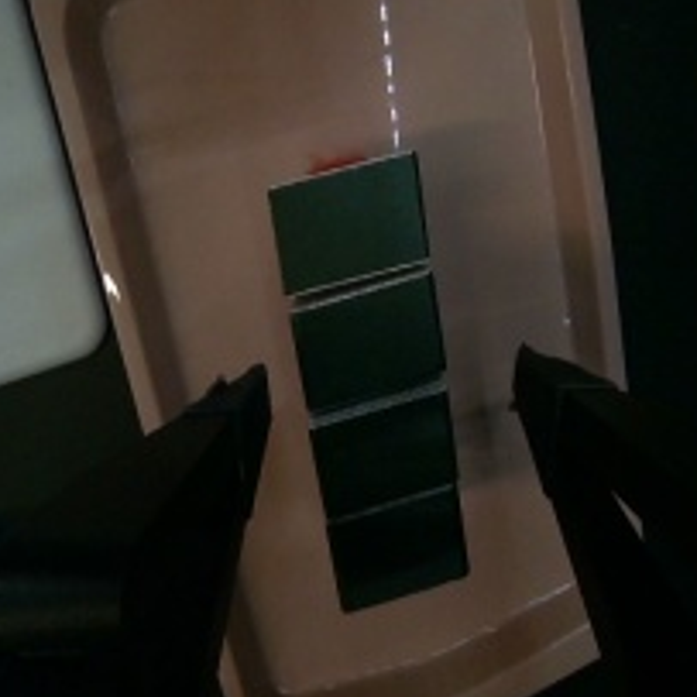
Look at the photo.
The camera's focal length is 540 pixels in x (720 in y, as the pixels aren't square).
What's the additional depth of the surface at (396,688) compared with the surface at (300,235)? (in metres)

0.058m

What's the additional depth of the surface at (341,623) compared with the surface at (362,231)? (in metres)

0.057m

What's the additional depth of the surface at (293,513) compared with the surface at (379,248)? (in metres)

0.048m

What distance is the surface at (345,592) from the camera at? (in metres)

0.156m

From the surface at (341,623), how far is the surface at (396,688)? (in metres)

0.028m

How far apart are the surface at (345,592) and the surface at (379,248) in real space, point to point? (in metres)

0.074m

how far is the surface at (293,513) from the surface at (300,235) in real life
(in metres)

0.082m

